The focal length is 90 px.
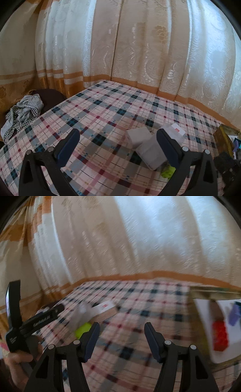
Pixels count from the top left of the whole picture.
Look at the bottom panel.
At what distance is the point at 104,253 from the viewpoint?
1.266 ft

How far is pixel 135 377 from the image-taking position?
0.106 m

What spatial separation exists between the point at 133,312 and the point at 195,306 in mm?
151

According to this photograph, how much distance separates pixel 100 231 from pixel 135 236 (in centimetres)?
17.2

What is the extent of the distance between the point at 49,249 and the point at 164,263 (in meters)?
0.746

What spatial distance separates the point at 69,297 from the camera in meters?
0.421

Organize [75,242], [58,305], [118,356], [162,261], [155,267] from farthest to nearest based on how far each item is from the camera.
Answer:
[75,242]
[155,267]
[162,261]
[58,305]
[118,356]

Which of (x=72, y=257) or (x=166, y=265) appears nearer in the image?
(x=166, y=265)

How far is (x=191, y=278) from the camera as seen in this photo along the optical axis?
0.274 m

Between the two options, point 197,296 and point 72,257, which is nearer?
point 197,296

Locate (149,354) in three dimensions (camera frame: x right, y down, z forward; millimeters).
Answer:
(48, 95, 135)

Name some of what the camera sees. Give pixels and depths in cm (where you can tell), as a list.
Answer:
- red brick (220, 336)
- small white-and-tan box (105, 310): 22.7 cm

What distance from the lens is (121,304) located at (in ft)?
0.910

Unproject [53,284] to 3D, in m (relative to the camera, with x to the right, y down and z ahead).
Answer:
(-0.679, -0.154, 0.738)

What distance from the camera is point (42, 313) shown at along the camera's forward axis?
11.8cm

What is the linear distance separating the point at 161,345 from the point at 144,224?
0.362 metres

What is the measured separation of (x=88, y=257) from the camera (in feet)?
1.407

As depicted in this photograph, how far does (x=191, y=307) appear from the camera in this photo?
0.157 meters
